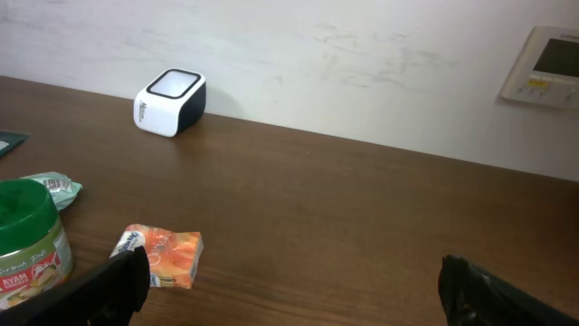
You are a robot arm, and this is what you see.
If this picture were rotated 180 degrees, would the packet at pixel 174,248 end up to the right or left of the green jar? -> left
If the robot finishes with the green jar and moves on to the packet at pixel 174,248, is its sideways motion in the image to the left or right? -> right
